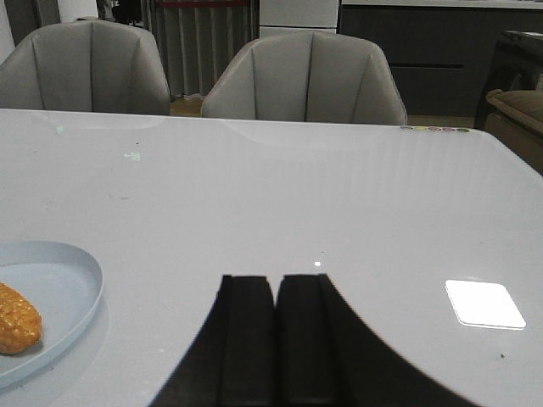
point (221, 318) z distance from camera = 90 mm.
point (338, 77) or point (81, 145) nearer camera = Point (81, 145).
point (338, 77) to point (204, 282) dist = 752 mm.
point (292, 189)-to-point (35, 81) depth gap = 572 mm.
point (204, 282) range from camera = 405 mm.
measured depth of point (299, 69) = 1058 mm.
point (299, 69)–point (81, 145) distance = 566 mm.
